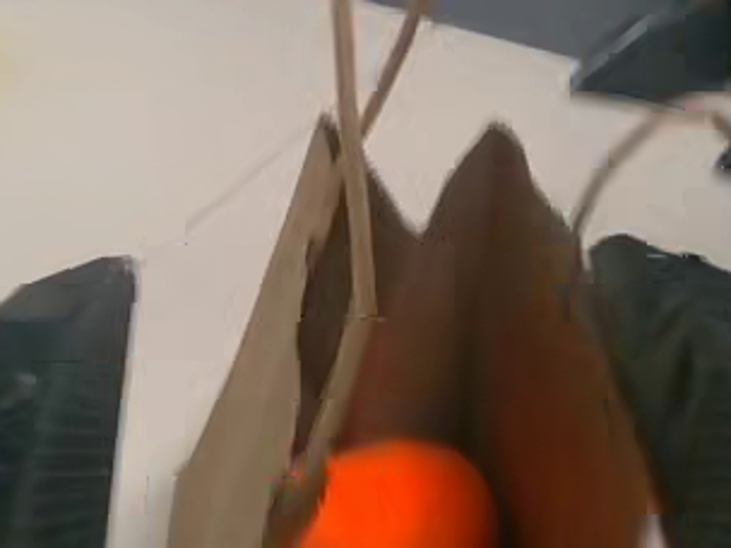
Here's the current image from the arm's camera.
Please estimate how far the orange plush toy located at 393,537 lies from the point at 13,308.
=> 0.156 meters
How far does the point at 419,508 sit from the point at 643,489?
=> 0.142 meters
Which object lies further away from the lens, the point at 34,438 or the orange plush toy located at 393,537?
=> The orange plush toy located at 393,537
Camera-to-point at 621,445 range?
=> 0.095 meters
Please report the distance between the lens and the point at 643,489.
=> 0.091 meters
